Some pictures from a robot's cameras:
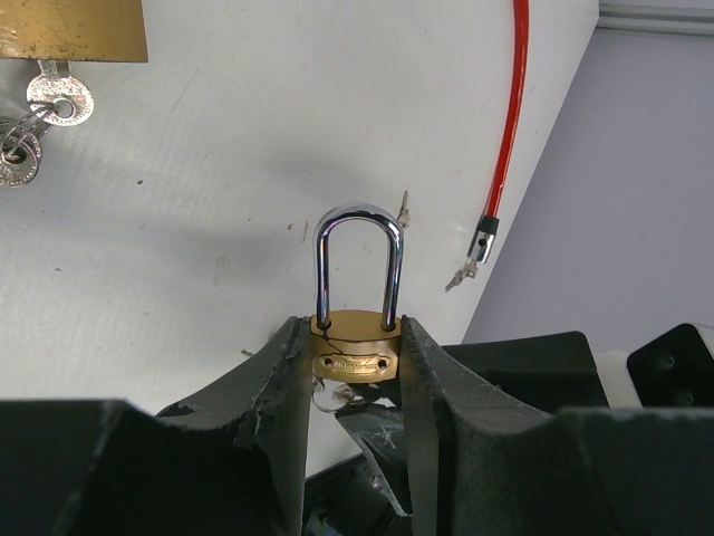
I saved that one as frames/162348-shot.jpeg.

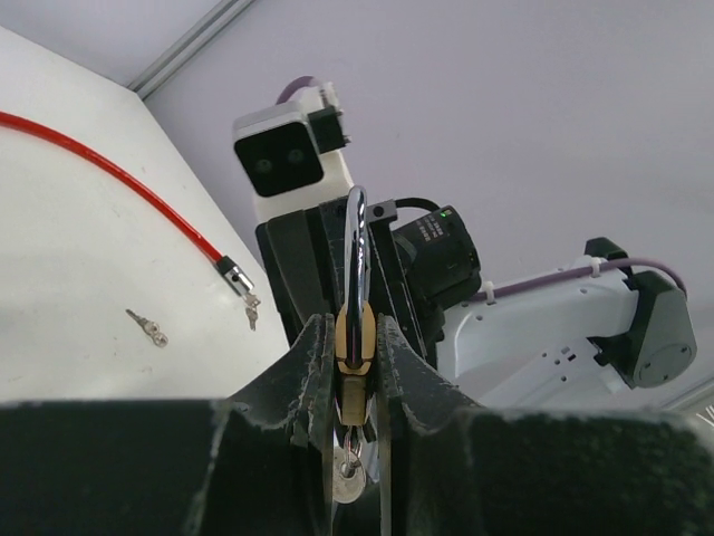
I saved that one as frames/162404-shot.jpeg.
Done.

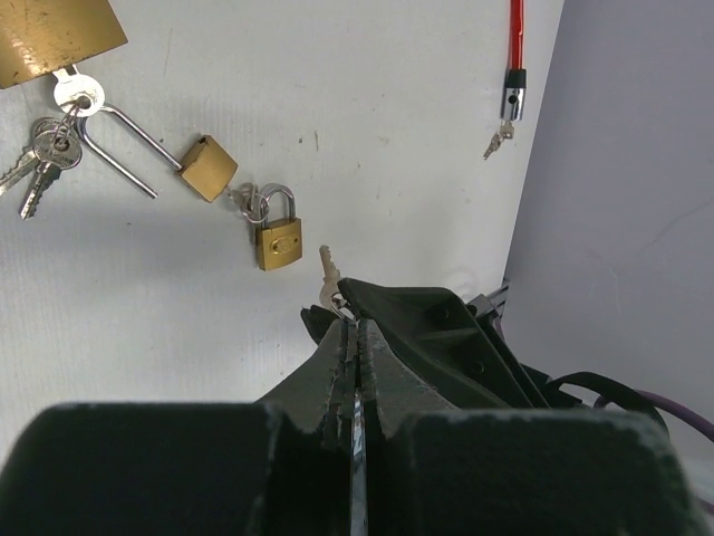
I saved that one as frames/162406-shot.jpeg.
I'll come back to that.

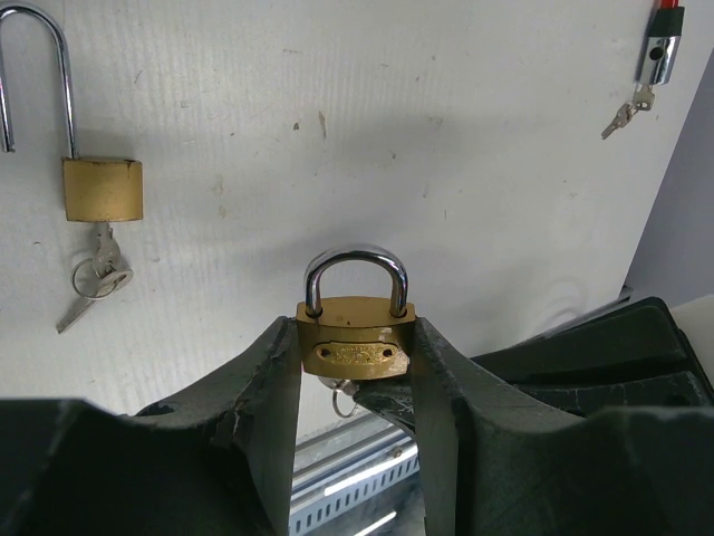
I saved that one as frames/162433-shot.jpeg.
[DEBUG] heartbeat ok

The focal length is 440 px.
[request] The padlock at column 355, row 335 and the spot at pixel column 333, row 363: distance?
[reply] 1.4 cm
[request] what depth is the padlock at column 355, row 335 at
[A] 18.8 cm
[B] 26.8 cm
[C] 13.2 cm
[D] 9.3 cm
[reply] C
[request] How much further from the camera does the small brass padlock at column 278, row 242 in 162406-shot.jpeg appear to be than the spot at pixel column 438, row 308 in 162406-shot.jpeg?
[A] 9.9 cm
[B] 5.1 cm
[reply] A
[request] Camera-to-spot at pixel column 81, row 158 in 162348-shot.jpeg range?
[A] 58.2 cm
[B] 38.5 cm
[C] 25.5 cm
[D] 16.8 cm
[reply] D
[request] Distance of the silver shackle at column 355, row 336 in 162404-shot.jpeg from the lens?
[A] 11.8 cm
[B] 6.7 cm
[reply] A
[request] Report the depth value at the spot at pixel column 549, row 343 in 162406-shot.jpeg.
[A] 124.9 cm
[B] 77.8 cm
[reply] B
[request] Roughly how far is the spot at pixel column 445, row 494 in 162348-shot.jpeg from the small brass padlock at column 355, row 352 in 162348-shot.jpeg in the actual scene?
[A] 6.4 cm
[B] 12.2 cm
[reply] A
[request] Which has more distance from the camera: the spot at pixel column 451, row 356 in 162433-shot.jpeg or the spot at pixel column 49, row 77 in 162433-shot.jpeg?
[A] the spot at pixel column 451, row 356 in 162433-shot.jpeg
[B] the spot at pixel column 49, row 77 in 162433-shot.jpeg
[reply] B
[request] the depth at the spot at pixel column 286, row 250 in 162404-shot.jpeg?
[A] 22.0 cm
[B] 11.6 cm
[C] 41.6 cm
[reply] A
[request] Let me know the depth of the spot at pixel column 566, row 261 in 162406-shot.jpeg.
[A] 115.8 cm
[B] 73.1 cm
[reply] B
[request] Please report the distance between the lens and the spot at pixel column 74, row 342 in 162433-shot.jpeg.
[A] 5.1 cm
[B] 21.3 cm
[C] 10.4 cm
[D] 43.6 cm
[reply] B
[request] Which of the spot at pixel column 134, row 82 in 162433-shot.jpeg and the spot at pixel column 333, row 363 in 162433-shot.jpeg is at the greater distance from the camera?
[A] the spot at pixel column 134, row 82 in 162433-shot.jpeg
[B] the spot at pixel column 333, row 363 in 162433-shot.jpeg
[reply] A
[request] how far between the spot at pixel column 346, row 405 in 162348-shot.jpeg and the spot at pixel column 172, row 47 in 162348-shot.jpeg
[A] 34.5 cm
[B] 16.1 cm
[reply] B
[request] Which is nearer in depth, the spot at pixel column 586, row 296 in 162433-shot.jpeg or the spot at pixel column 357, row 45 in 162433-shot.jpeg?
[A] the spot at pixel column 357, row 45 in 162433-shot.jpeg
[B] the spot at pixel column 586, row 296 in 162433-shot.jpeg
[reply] A
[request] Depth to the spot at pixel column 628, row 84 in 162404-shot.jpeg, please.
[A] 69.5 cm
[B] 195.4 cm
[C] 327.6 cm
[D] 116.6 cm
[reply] A
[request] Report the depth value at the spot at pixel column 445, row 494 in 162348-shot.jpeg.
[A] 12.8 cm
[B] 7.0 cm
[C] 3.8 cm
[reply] B
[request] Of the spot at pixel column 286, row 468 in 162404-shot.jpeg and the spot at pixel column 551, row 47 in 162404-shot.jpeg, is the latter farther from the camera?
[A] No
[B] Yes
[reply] B
